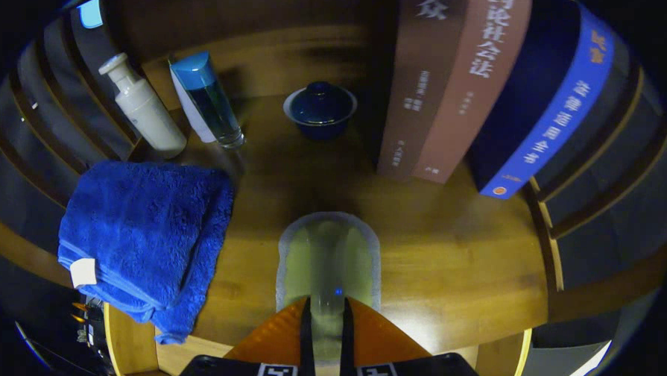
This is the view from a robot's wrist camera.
3D dist the spot at <372, 89> to the blue cap located at <195, 71> - 22.4 centimeters.
straight-line distance the dark blue lidded bowl located at <320, 110> to the white pump bottle located at <143, 107> - 20.0 centimeters.
the white pump bottle located at <143, 107> camera depth - 19.5 centimeters.
3D dist the wooden countertop located at <444, 252> to the folded blue towel located at <145, 237> - 25.5 centimeters.
the spot at <463, 197> / the spot at <151, 259> distance - 28.8 centimeters.
